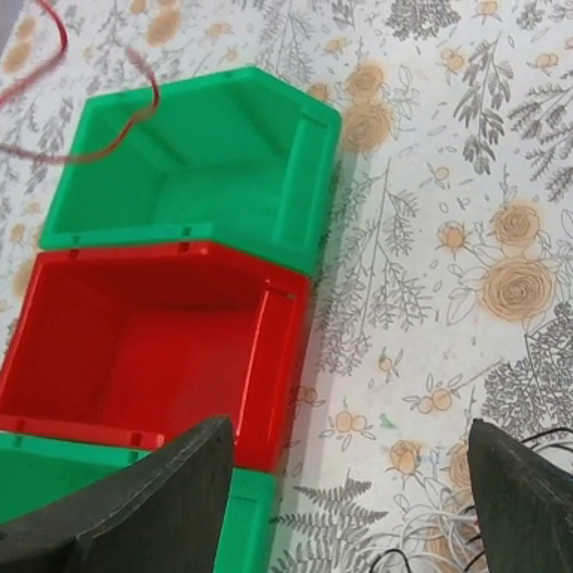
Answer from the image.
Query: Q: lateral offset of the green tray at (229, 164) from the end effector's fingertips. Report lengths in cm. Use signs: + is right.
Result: -10
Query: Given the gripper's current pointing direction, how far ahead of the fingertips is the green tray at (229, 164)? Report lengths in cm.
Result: 32
